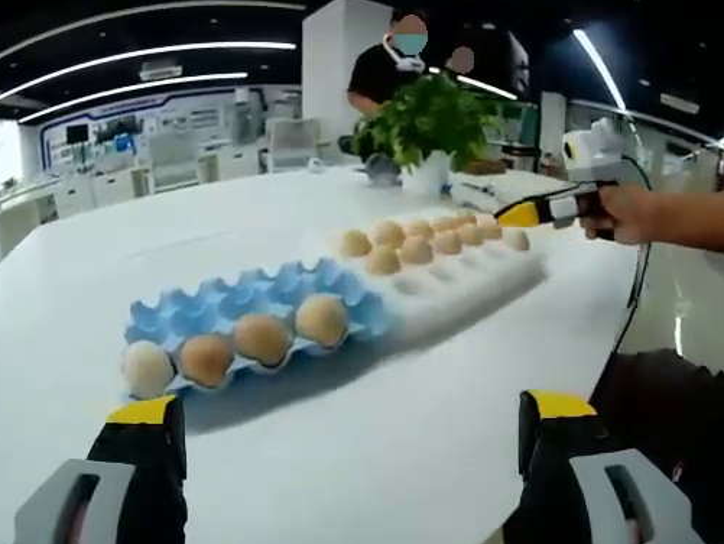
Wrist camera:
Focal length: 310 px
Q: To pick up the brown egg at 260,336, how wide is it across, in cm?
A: 4.3 cm
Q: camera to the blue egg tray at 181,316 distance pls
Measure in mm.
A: 251 mm
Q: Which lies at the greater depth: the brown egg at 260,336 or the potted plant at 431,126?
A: the potted plant
